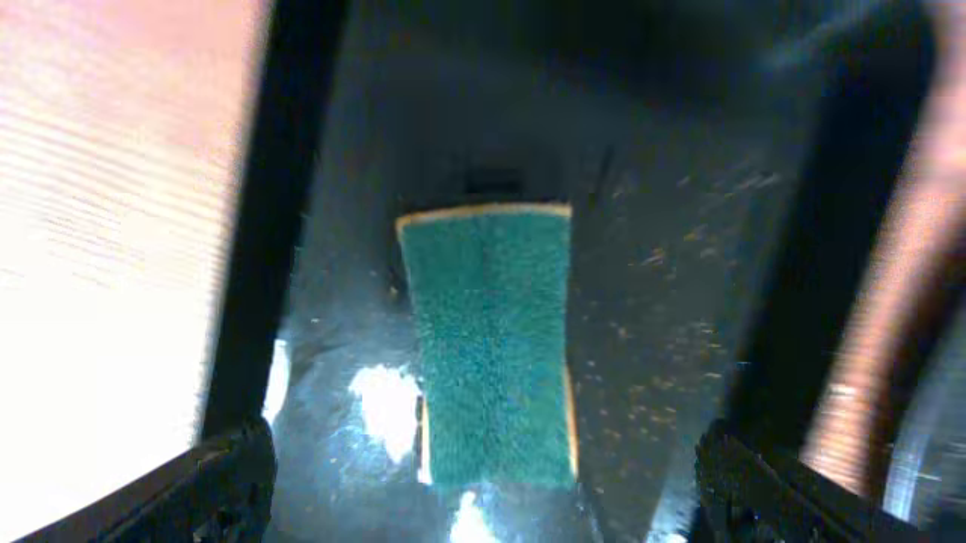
Operator: Looking at the picture, what's the actual width of the sponge? Answer in cm. Return JSON.
Robot: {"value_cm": 4.7}
Operator: Given the small rectangular tray and the sponge, return the one closer to the camera. Return JSON.
Robot: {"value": "sponge"}
Operator: What's the biggest dimension of the sponge? Answer in cm. Return JSON.
Robot: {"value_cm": 9.1}
Operator: What's the straight distance from the small rectangular tray located at [681, 302] over to the sponge located at [491, 347]? Answer in cm. Return JSON.
Robot: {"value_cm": 7.8}
